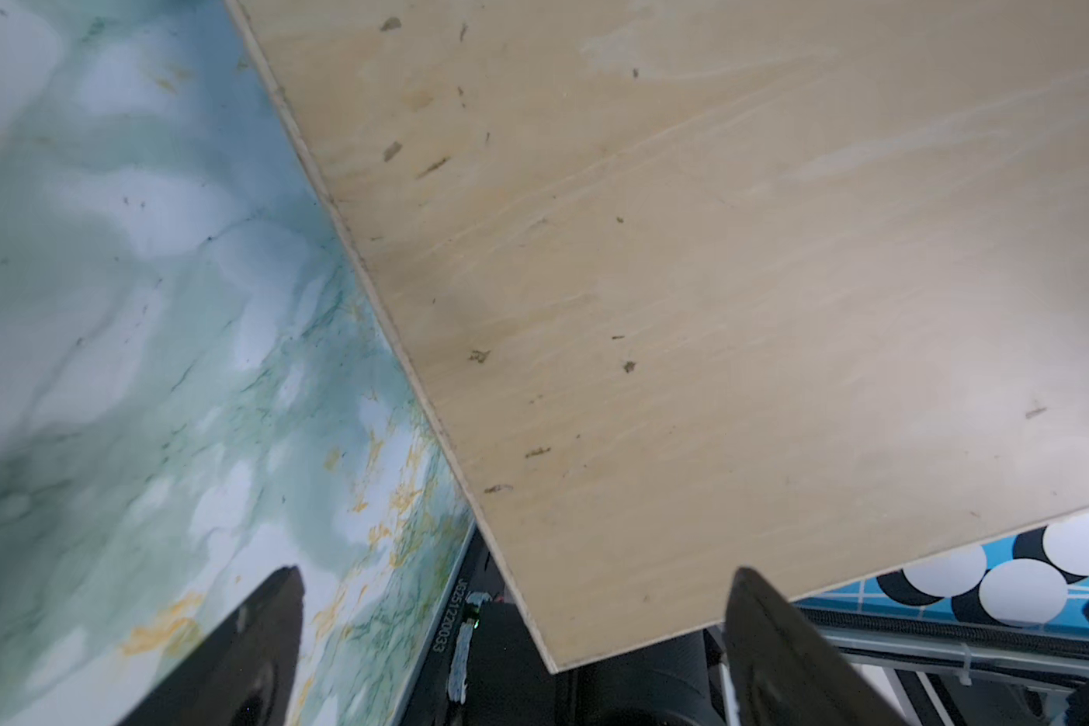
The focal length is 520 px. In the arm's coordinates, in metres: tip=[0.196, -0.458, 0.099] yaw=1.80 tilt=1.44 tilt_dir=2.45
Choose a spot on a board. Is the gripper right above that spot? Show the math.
Board: at (740, 229)
Where the gripper would land: (148, 576)
Error right in the image ≈ 0.032 m
Error up in the image ≈ 0.073 m
Image right, in the arm's axes = (cos(yaw), sin(yaw)) = (cos(1.80), sin(1.80)) = (-0.227, 0.974)
Image up, in the arm's axes = (-sin(yaw), cos(yaw)) = (-0.974, -0.227)
Move = error right × image right + error up × image up = 0.032 × (-0.227, 0.974) + 0.073 × (-0.974, -0.227) = (-0.078, 0.015) m
New position = tip + move = (0.196, -0.458) + (-0.078, 0.015) = (0.118, -0.443) m
Distance to move = √((-0.078)² + 0.015²) = 0.079 m
Lined up (within 0.02 m)? 0.079 ≥ 0.02, so no
